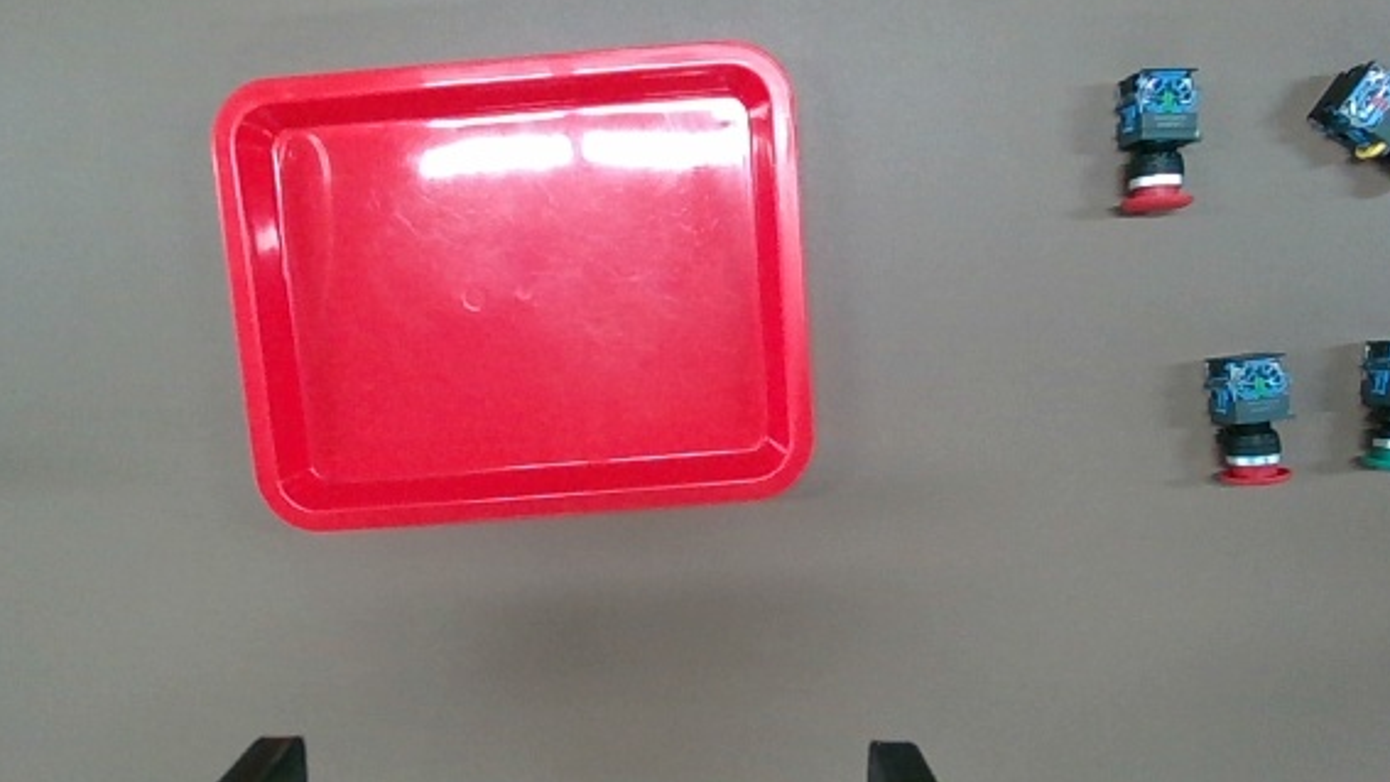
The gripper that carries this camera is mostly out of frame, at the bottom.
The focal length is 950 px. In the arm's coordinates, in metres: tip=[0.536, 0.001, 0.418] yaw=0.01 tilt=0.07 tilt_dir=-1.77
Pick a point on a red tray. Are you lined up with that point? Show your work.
Red tray: pixel (520, 280)
Where the gripper would land: (644, 393)
Error right in the picture ≈ -0.072 m
Error up in the picture ≈ 0.071 m
Picture right, in the arm's axes = (cos(yaw), sin(yaw)) = (cos(0.01), sin(0.01)) = (1.000, 0.010)
Picture up, in the arm's axes = (-sin(yaw), cos(yaw)) = (-0.010, 1.000)
Move = error right × picture right + error up × picture up = -0.072 × (1.000, 0.010) + 0.071 × (-0.010, 1.000) = (-0.073, 0.070) m
New position = tip + move = (0.536, 0.001) + (-0.073, 0.070) = (0.463, 0.071) m
Length of the move = √((-0.073)² + 0.070²) = 0.101 m
Lined up (within 0.02 m)? 0.101 ≥ 0.02, so no
